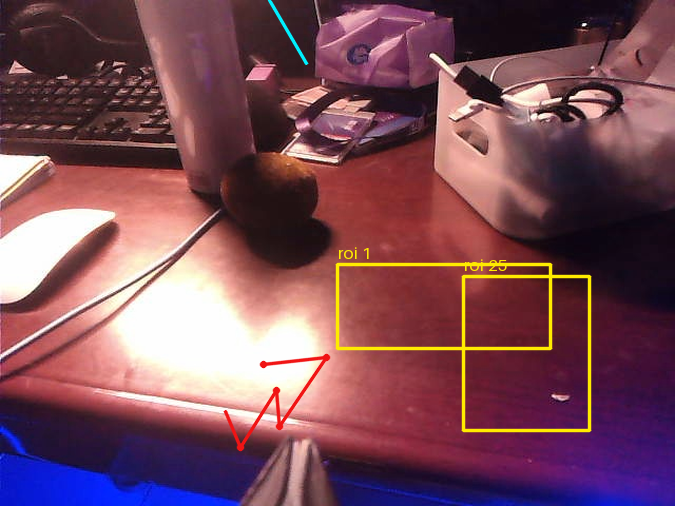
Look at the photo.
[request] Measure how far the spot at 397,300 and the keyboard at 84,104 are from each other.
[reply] 44.2 cm
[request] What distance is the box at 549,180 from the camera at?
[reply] 30.6 cm
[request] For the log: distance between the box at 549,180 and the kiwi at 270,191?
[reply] 18.3 cm
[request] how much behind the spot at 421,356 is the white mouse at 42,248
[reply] 8.2 cm
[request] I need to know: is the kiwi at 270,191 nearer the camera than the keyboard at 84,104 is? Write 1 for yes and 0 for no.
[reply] 1
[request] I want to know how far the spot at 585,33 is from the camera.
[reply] 57.2 cm
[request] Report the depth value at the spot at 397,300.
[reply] 28.8 cm
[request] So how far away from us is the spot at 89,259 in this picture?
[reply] 34.1 cm
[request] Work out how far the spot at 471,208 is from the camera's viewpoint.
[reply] 37.2 cm
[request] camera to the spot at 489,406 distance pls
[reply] 22.5 cm
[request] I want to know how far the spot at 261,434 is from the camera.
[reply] 21.9 cm
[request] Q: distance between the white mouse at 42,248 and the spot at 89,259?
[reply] 3.1 cm
